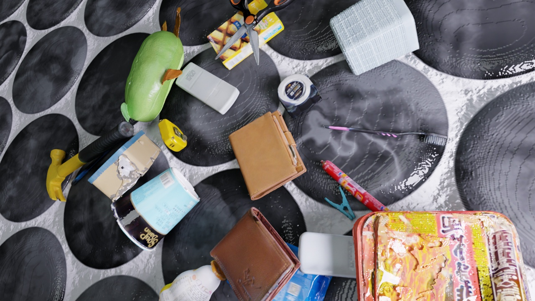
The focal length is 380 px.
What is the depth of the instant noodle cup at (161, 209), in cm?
66.9
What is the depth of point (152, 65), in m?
0.75
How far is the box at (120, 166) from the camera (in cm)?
69.8
